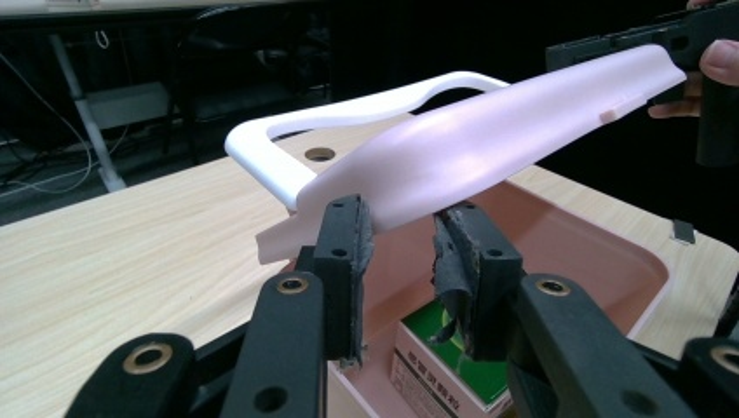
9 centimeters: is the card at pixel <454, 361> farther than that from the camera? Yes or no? Yes.
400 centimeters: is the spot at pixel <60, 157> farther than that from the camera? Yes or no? No.
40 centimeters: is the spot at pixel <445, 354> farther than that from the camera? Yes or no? No.
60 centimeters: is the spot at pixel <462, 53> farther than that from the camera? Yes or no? Yes.
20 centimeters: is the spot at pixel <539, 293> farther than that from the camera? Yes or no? No.
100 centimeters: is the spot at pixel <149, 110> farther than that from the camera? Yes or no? Yes.
